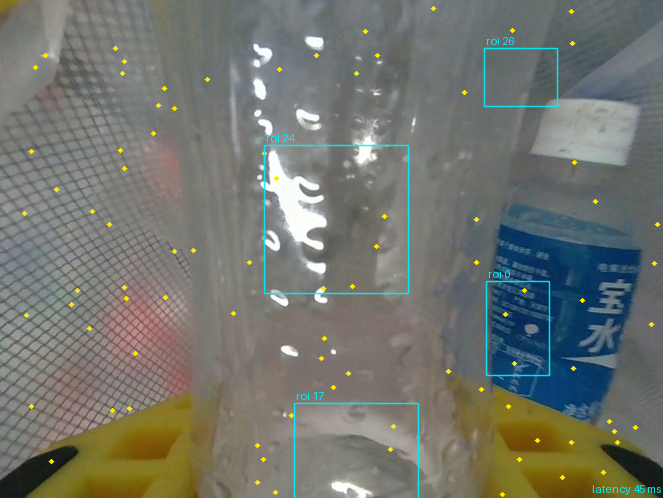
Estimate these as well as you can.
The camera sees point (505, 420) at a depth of 7.2 cm.
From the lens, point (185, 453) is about 6.2 cm away.
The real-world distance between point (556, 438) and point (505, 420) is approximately 0.8 cm.
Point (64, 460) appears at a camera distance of 6.0 cm.
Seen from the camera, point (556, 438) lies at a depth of 6.6 cm.
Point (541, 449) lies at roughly 6.7 cm from the camera.
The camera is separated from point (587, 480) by 5.6 cm.
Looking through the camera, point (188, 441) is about 6.8 cm away.
